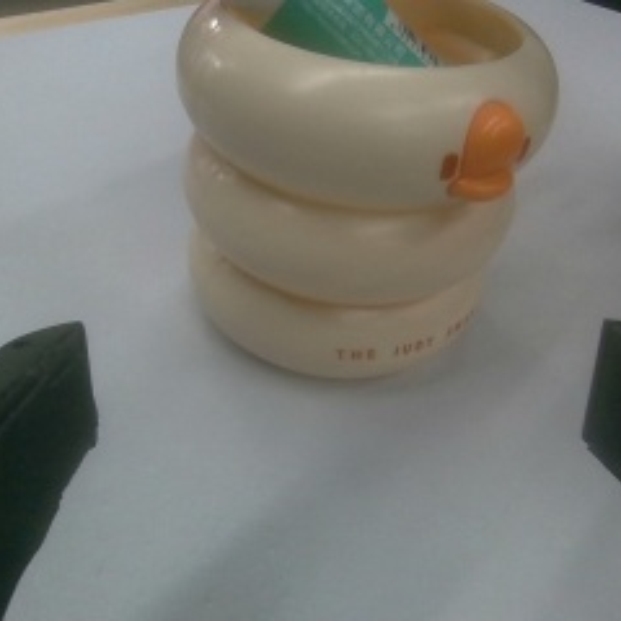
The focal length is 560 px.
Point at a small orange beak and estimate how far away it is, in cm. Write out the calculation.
Location: (495, 141)
Edge pixels: (475, 200), (508, 107)
Span in pixels = sqrt((508 - 475)^2 + (200 - 107)^2) = 99 px
Actual span ≈ 2.0 cm
Depth = focal length * actual span / span in pixels = 560 * 2.0 / 99 = 11.3 cm
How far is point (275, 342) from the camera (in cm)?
16.9
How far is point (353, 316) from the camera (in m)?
0.157
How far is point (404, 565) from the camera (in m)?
0.144
